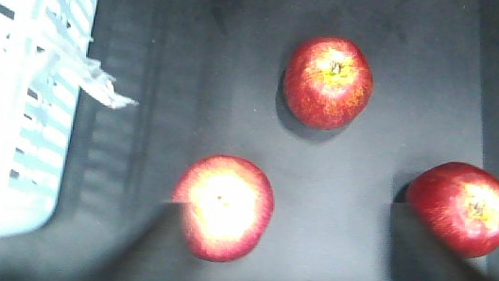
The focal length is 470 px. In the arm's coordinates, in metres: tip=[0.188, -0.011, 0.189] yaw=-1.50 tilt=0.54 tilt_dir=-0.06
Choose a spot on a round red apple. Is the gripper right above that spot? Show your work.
Round red apple: at (227, 191)
Where the gripper would land: (256, 208)
Error right in the picture ≈ -0.024 m
Error up in the picture ≈ 0.013 m
Picture right, in the arm's axes = (cos(yaw), sin(yaw)) = (cos(-1.50), sin(-1.50)) = (0.071, -0.997)
Picture up, in the arm's axes = (-sin(yaw), cos(yaw)) = (0.997, 0.071)
Move = error right × picture right + error up × picture up = -0.024 × (0.071, -0.997) + 0.013 × (0.997, 0.071) = (0.011, 0.025) m
Target = tip + move = (0.188, -0.011) + (0.011, 0.025) = (0.199, 0.014) m
Length of the move = √(0.011² + 0.025²) = 0.027 m
Lined up (within 0.02 m)? 0.027 ≥ 0.02, so no
